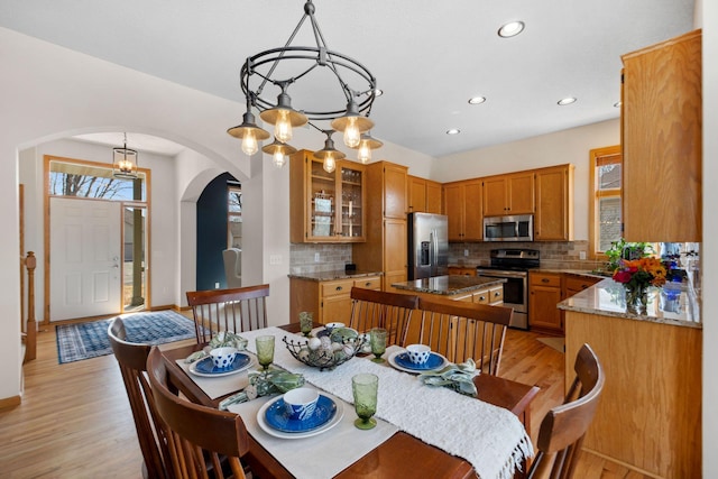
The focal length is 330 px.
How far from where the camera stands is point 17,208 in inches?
99.3

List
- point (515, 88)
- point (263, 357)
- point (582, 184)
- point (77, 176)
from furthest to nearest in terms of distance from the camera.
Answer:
point (77, 176), point (582, 184), point (515, 88), point (263, 357)

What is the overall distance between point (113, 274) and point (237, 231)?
234 cm

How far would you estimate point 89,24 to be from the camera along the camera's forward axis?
232cm

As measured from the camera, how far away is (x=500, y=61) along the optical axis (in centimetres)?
282

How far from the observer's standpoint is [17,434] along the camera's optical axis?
221 cm

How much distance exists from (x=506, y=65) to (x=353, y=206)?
2420 mm

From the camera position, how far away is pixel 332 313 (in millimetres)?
3691

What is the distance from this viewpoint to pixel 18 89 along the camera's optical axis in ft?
7.98

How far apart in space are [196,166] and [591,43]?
17.2 ft

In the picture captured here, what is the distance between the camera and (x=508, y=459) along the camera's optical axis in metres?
0.88

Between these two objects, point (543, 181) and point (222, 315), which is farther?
point (222, 315)

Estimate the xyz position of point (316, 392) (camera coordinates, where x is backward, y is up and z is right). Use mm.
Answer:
(-1089, -504, -139)

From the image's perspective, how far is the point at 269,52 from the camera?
124 centimetres

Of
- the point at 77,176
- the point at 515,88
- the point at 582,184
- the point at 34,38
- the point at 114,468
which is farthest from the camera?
the point at 77,176

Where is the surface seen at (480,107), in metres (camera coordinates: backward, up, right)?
(-3.82, 1.53, 1.41)

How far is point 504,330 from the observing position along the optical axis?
5.14 ft

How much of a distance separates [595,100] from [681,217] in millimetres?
2571

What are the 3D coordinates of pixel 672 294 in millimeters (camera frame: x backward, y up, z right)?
(-2488, -415, 2367)

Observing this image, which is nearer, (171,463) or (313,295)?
(171,463)

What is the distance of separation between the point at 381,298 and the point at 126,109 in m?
2.77

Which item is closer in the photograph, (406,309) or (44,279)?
(406,309)

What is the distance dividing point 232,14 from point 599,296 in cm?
323
